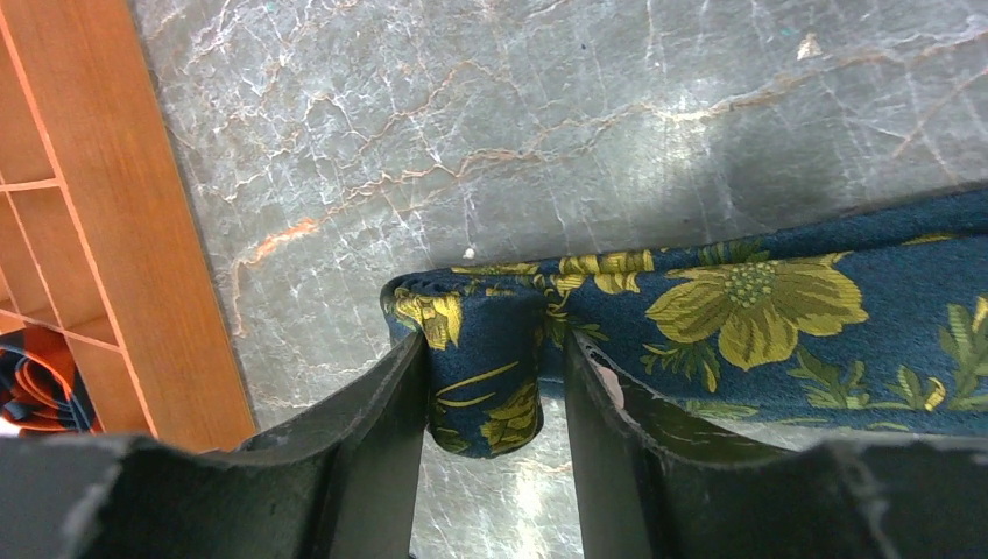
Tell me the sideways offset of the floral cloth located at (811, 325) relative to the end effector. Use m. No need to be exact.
Right 0.07 m
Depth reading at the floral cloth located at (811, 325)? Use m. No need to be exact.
0.11 m
